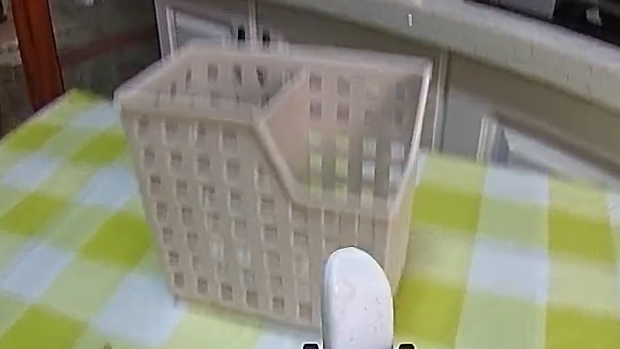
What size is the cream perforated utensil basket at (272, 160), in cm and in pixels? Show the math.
Real size ~ 15.6 cm
Opposite edges: (245, 312), (277, 49)
Size in pixels = sqrt((277 - 245)**2 + (312 - 49)**2) = 265 px
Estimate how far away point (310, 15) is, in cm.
74.0
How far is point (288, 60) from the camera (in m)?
0.30
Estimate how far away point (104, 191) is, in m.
0.44
